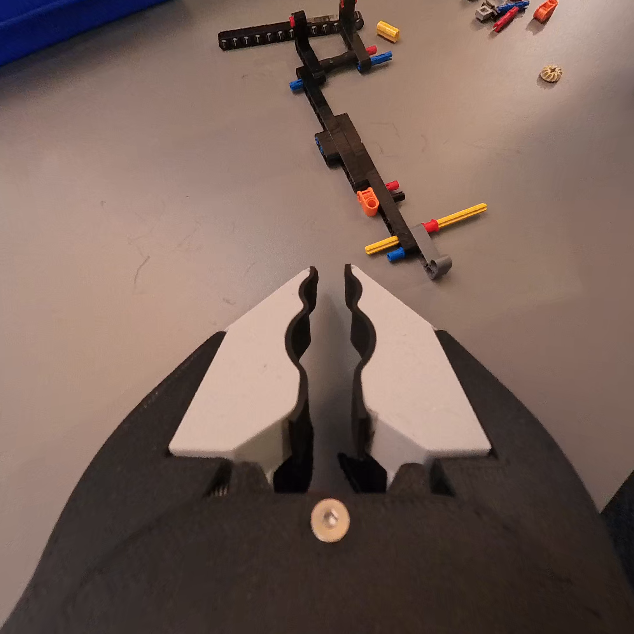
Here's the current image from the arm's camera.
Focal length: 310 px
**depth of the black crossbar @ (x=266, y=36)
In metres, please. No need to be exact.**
Its depth is about 0.21 m.

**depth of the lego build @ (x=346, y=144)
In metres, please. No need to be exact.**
Its depth is about 0.18 m.

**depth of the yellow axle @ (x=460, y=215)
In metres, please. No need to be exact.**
Its depth is about 0.17 m.

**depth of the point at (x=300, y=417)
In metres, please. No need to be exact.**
Its depth is about 0.07 m.

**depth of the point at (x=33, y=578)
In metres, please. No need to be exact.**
Its depth is about 0.05 m.

